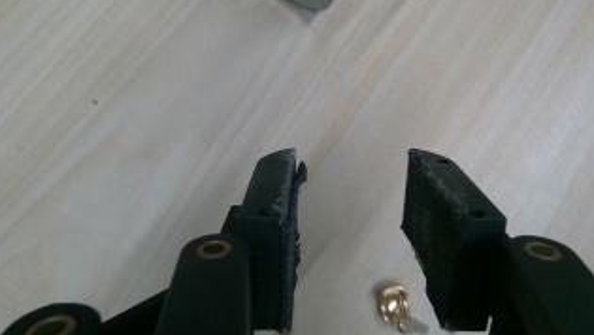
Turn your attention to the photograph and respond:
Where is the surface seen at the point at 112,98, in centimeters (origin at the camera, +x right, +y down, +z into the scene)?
(-6.8, -2.6, 15.4)

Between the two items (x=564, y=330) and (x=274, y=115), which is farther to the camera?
(x=274, y=115)

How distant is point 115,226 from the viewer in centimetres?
14.7

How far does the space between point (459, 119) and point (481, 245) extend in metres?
0.092

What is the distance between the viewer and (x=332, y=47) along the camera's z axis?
15.7 cm

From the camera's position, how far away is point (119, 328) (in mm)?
64

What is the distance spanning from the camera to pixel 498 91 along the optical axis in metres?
0.155

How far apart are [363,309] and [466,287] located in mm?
75

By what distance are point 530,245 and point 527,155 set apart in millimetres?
97

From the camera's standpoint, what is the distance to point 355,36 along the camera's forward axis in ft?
0.518

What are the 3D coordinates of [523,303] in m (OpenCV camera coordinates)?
(0.035, 0.021, 0.061)

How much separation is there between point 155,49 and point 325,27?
0.065 metres

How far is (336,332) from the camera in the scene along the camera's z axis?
142 mm

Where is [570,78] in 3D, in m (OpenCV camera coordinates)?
(0.109, -0.036, 0.156)

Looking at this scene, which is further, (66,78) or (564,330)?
(66,78)

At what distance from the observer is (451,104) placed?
0.154 metres

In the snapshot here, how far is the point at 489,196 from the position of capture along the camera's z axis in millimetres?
149

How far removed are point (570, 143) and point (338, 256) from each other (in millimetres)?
99

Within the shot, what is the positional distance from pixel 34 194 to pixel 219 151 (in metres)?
0.066

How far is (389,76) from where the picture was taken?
0.510 feet

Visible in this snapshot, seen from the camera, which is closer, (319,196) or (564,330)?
(564,330)
